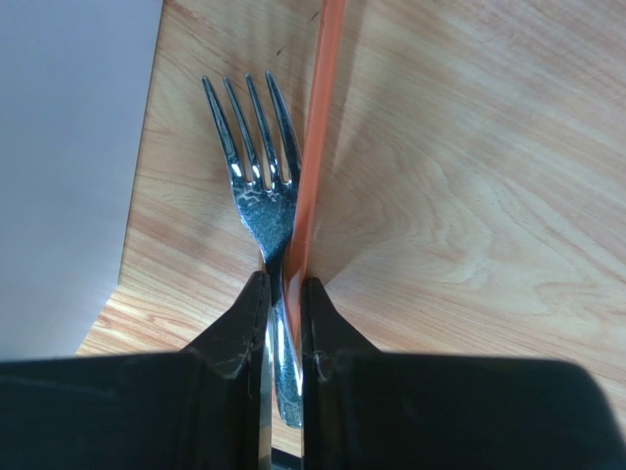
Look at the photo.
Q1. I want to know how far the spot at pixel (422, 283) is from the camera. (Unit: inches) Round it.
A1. About 6 in.

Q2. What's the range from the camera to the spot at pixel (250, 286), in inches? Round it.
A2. Roughly 5 in.

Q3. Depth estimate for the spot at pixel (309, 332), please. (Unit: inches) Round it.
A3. 4 in.

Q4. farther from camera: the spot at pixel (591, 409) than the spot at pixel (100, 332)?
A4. No

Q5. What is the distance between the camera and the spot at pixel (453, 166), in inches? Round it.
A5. 5 in.

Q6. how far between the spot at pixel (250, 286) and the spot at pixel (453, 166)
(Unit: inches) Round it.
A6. About 3 in, straight-line.

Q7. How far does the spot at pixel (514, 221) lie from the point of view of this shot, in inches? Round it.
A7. Close to 5 in.

